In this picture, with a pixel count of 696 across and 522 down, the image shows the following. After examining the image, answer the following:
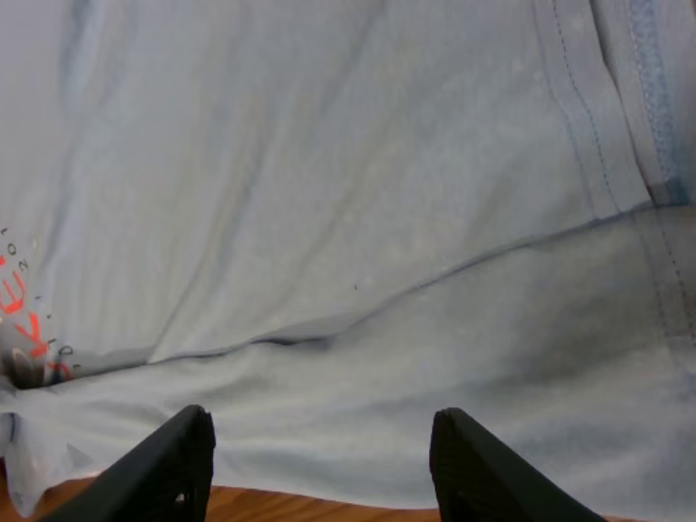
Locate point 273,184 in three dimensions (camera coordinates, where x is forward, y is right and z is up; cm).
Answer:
(22.3, -3.6, 3.6)

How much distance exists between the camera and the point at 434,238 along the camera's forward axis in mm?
194

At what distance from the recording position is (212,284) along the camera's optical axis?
0.267 metres

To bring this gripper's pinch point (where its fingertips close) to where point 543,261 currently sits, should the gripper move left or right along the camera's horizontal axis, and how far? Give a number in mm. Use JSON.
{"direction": "right", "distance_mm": 77}

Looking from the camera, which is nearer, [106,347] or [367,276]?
[367,276]

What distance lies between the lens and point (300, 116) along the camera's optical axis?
0.204 m

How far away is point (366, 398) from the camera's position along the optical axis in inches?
9.46

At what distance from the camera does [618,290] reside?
0.168 m

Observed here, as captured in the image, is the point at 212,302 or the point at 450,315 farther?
the point at 212,302

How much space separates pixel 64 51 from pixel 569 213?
0.279 m

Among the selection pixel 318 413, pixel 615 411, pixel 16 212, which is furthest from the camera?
pixel 16 212

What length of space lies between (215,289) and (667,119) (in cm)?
21.8

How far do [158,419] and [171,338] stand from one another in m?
0.080

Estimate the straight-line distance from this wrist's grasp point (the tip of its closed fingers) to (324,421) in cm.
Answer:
17.4

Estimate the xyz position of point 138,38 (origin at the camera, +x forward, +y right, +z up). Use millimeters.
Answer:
(231, -106, 113)

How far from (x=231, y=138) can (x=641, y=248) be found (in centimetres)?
17.6

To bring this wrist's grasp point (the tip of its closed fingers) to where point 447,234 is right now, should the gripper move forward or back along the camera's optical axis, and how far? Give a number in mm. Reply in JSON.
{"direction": "forward", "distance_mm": 96}

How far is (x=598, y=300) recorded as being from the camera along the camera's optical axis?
0.173 metres

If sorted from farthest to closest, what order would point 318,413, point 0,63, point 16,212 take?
point 16,212 → point 0,63 → point 318,413

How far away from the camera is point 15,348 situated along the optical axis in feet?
1.415

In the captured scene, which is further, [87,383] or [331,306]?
[87,383]

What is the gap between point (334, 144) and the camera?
0.659 ft

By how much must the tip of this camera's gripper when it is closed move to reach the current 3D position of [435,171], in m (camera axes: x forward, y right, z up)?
(0.090, 0.039, 0.069)

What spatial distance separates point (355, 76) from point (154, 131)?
0.124 meters

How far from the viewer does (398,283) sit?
0.210 meters

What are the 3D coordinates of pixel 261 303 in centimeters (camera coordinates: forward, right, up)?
(25.3, -4.7, -2.3)

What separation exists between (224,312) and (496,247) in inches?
6.25
